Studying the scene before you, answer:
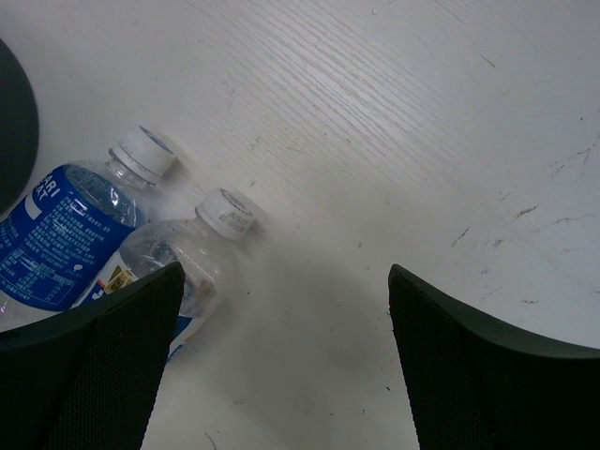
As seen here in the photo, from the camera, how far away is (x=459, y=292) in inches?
9.56

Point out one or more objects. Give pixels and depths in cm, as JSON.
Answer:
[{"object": "blue-label bottle", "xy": [66, 233], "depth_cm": 19.4}]

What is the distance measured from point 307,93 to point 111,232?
0.14m

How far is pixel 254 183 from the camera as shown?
24.3 cm

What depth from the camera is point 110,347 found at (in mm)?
92

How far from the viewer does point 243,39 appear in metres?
0.23

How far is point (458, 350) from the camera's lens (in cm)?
8.2

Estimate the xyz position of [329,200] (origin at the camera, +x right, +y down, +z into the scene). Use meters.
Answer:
(0.019, -0.020, 0.241)

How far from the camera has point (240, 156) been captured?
242 millimetres

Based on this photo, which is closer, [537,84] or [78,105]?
[537,84]

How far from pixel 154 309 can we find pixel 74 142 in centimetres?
18.8

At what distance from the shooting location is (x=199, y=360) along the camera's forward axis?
0.858 ft

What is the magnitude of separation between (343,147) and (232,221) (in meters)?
0.09

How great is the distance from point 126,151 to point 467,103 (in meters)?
0.21

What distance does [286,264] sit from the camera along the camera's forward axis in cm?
24.9

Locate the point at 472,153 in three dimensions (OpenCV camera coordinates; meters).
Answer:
(0.109, -0.049, 0.232)

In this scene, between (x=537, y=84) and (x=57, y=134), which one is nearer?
(x=537, y=84)
